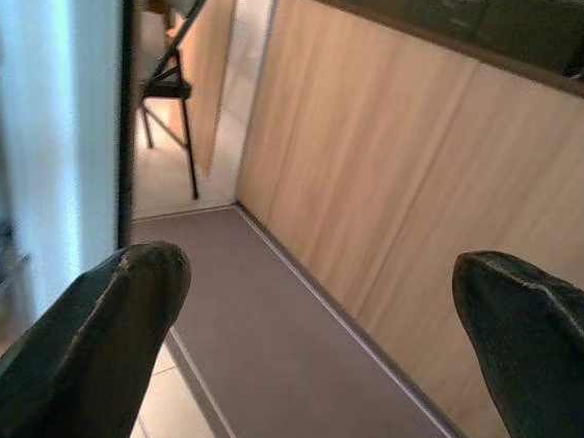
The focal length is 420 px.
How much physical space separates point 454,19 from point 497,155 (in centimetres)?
28.2

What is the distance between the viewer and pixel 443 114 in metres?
0.867

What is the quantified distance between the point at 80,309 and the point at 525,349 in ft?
0.251

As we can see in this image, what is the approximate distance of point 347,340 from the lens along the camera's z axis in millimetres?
1102

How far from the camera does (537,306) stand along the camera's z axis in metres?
0.072

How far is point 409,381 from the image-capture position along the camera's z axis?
101.0 cm

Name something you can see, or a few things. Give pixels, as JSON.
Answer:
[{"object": "black folding chair", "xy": [171, 94]}]

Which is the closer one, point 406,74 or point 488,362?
point 488,362

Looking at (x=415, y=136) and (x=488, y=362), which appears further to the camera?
(x=415, y=136)

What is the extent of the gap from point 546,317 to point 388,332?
1.035 metres

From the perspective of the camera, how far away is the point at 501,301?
8.2 centimetres

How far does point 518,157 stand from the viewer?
2.551 ft

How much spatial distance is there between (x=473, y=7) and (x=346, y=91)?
1.098 ft

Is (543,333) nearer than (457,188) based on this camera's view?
Yes

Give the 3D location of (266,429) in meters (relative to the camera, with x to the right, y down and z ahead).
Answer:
(-0.052, 0.433, 0.853)

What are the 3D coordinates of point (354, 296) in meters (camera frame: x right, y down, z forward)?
(0.168, 0.208, 1.127)

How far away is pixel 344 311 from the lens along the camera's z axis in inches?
45.86

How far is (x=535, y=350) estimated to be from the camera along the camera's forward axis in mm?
73
